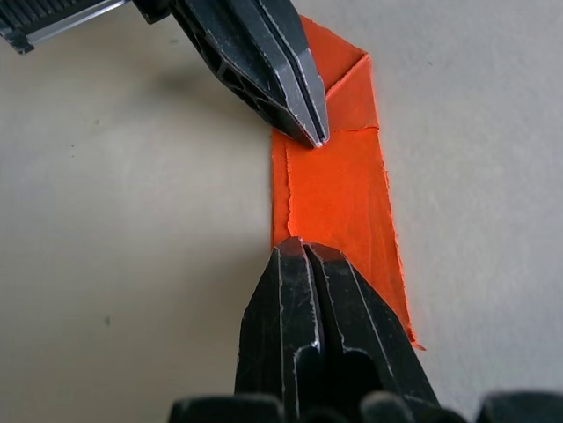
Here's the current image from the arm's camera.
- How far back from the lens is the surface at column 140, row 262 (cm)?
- 11.6 centimeters
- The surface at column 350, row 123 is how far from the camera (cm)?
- 12.7 centimeters
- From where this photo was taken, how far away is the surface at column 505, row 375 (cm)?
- 9.0 centimeters
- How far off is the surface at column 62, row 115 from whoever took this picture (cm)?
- 14.2 centimeters
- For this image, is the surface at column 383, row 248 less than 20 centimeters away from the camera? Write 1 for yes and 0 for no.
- 1
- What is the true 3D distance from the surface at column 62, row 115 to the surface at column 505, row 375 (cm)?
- 18.0 centimeters
